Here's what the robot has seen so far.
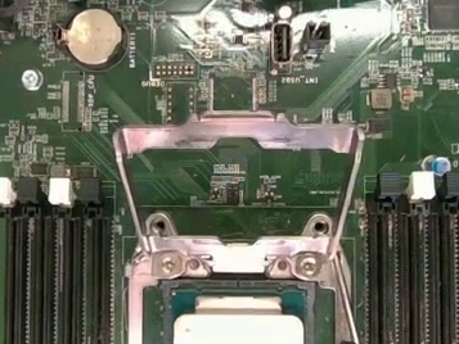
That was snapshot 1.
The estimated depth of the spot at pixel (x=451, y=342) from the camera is 17.3 centimeters.
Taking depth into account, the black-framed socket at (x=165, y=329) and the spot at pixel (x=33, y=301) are 4.7 centimeters apart.
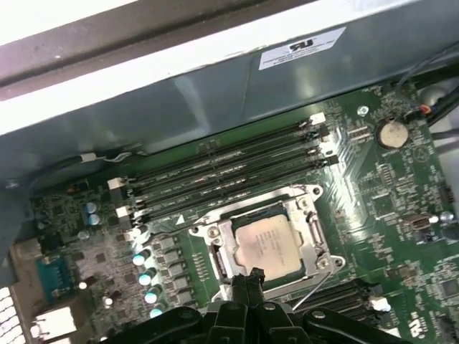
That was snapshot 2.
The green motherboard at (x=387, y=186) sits 21.3 centimeters from the camera.
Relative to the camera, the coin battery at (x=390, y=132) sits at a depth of 20.8 centimeters.
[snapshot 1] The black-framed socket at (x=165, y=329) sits 17.5 centimeters from the camera.
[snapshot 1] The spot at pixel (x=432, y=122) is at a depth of 17.9 centimeters.
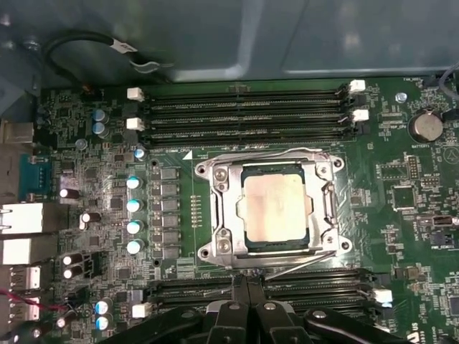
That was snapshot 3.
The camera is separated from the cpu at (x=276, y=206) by 18.7 centimeters.
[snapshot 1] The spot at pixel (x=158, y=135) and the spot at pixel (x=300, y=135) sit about 5.0 centimeters from each other.
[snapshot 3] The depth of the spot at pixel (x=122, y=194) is 19.3 centimeters.
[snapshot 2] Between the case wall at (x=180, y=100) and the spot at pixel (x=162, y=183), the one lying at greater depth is the spot at pixel (x=162, y=183).
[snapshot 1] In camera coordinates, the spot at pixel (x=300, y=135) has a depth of 18.0 centimeters.
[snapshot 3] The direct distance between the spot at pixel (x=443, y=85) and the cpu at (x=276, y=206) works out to 14.3 centimeters.
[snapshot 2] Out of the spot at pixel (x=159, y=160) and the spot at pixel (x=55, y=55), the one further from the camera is the spot at pixel (x=159, y=160).
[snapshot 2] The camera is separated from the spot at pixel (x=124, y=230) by 21.4 centimeters.
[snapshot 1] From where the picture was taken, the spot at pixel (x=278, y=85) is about 18.0 centimeters away.
